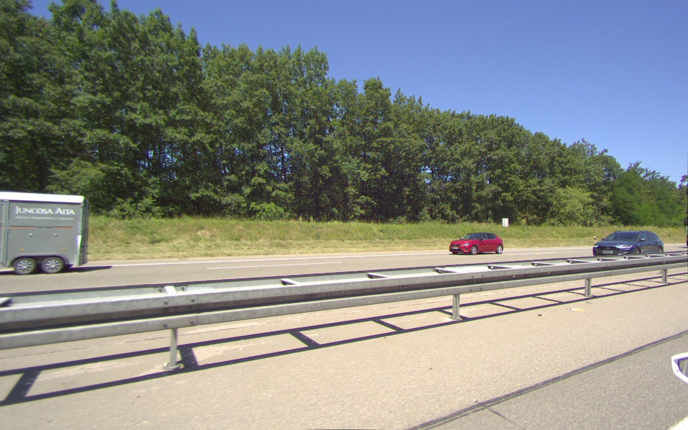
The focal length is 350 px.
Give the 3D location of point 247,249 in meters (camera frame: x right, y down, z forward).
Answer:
(-6.31, 1.93, 22.41)

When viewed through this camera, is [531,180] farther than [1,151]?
Yes

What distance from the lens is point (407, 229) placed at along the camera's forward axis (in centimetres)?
3236

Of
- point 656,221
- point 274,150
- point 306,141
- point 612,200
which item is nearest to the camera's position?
point 306,141

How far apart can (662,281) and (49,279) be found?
1658 cm

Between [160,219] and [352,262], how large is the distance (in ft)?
50.5

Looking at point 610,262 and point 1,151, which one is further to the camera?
point 1,151

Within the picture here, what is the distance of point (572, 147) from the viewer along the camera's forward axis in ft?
252

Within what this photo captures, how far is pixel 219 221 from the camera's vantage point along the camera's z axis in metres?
25.0

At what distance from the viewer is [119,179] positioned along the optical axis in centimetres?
2902

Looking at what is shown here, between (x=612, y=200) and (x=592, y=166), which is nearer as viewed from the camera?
(x=592, y=166)

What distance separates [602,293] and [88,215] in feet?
51.7

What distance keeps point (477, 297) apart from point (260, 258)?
41.5 feet

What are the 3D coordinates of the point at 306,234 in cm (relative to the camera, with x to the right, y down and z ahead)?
(-303, 124, 2671)

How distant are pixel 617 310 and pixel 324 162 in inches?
1584

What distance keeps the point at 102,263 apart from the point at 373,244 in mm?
18794

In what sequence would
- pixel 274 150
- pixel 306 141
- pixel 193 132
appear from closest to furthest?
1. pixel 193 132
2. pixel 306 141
3. pixel 274 150

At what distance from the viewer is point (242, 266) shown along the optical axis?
44.3 ft

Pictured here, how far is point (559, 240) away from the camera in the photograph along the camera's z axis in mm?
40231

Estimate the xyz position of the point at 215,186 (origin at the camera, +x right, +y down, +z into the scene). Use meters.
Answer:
(-12.66, -2.86, 34.17)

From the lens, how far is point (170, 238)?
71.6 ft

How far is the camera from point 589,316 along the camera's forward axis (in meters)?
5.58

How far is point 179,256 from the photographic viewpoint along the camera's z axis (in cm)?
1955
